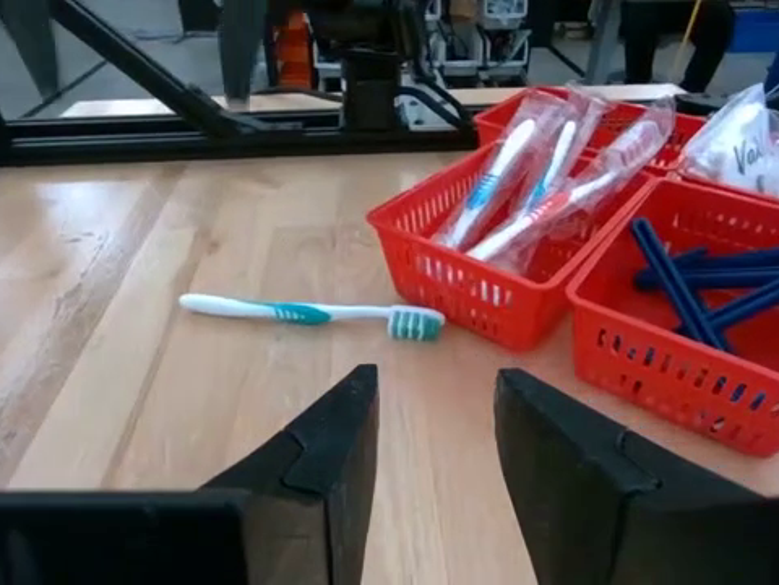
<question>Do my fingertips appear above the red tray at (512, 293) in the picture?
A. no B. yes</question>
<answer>A</answer>
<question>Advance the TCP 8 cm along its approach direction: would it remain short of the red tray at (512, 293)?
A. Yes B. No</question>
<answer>A</answer>
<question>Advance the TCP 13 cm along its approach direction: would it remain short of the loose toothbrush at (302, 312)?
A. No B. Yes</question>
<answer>B</answer>
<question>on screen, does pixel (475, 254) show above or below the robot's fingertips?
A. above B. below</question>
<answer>A</answer>
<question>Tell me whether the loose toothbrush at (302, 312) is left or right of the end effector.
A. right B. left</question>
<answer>B</answer>
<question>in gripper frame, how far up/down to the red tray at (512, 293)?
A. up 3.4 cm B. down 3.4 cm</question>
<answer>B</answer>
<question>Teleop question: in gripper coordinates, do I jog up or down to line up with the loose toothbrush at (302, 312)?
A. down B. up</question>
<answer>A</answer>
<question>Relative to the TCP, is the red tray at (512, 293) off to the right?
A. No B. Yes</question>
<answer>B</answer>
